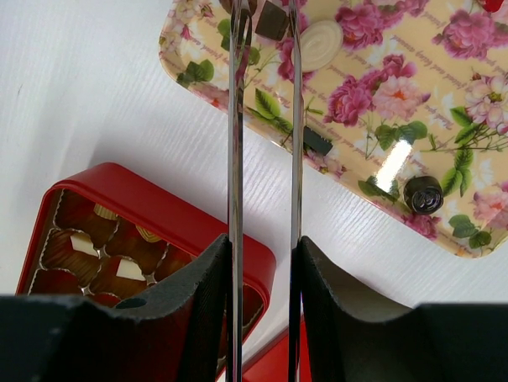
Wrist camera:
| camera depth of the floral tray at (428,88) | 22.7 centimeters |
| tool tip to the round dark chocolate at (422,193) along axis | 7.8 centimeters |
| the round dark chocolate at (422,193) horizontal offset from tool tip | right: 11.5 centimeters |
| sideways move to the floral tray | right: 11.3 centimeters |
